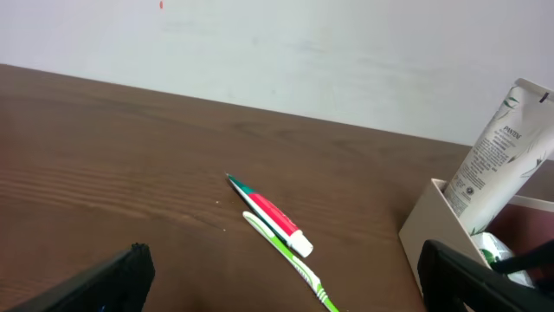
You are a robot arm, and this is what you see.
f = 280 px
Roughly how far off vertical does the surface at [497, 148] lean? about 10 degrees
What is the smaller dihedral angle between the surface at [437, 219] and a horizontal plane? about 90 degrees
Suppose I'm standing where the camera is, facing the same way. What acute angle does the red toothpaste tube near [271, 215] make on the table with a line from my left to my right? about 45 degrees
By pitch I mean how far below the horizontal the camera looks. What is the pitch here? about 32 degrees
